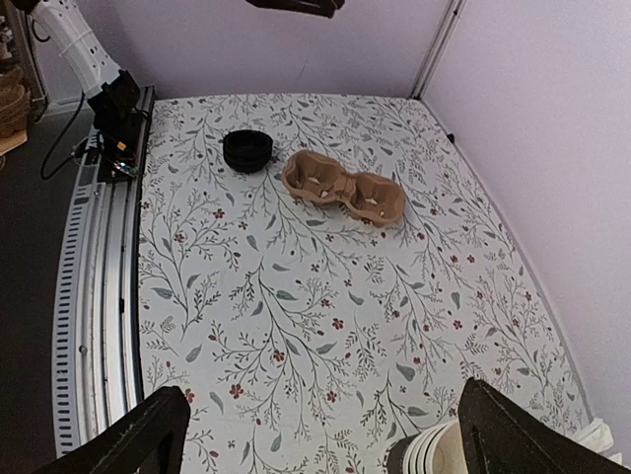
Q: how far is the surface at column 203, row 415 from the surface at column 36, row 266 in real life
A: Approx. 0.354 m
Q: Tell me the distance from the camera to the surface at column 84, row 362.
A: Approx. 0.352 m
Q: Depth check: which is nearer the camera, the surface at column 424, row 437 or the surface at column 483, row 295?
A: The surface at column 424, row 437
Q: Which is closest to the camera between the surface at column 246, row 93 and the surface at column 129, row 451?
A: The surface at column 129, row 451
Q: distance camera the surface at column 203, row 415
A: Approx. 0.358 m
